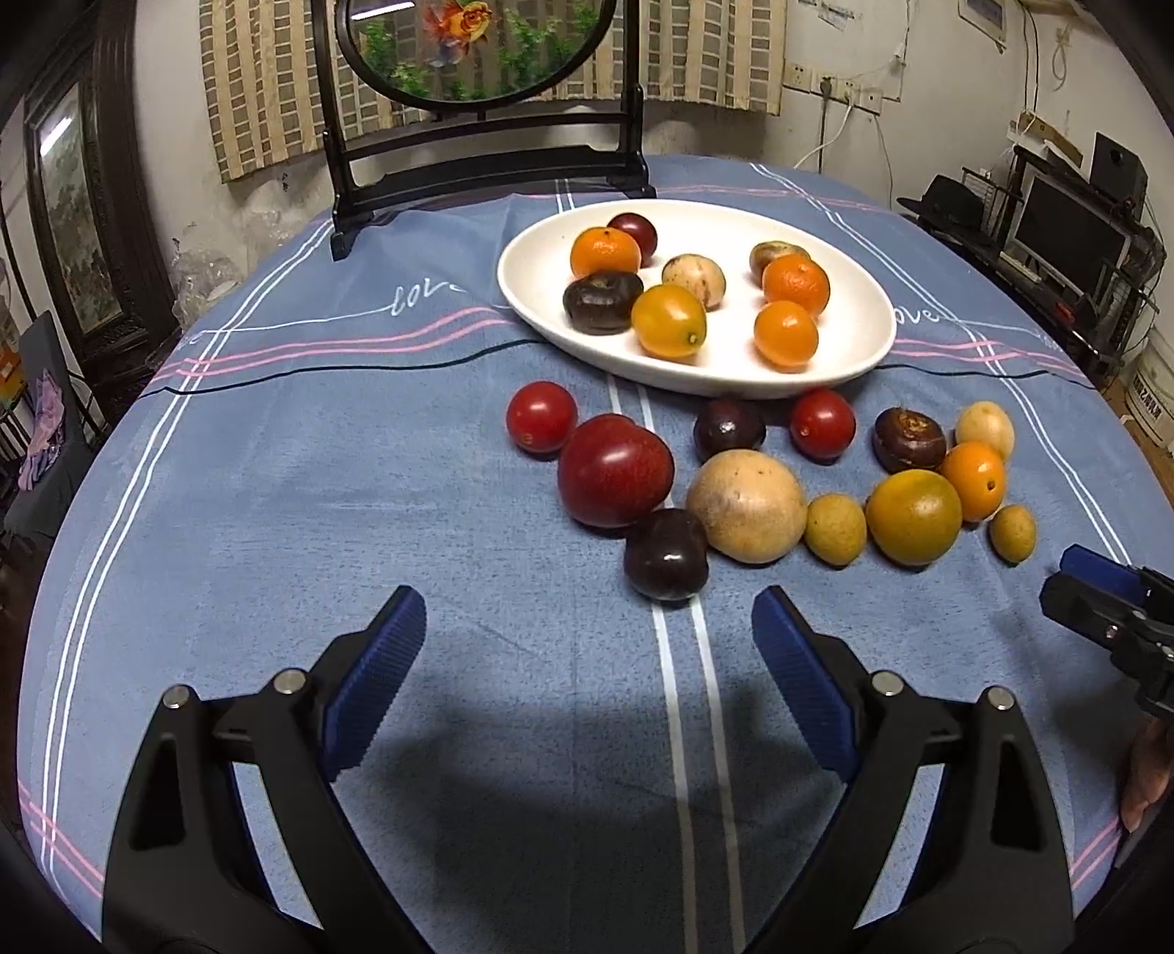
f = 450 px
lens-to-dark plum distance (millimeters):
136
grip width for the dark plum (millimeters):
26
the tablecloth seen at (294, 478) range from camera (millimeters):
187
